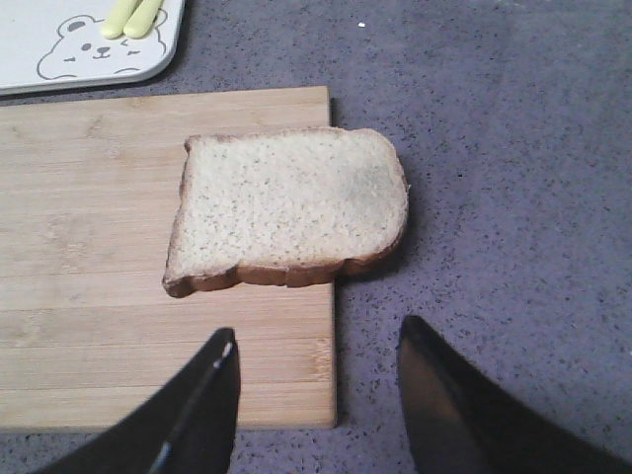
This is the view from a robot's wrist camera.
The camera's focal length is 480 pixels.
> Does a rightward nudge carry the wooden cutting board @ <95, 335> toward the centre or away from the centre of the image?
Toward the centre.
> After flipping this image so left swaps with right, is the wooden cutting board @ <95, 335> on the right or left?
Right.
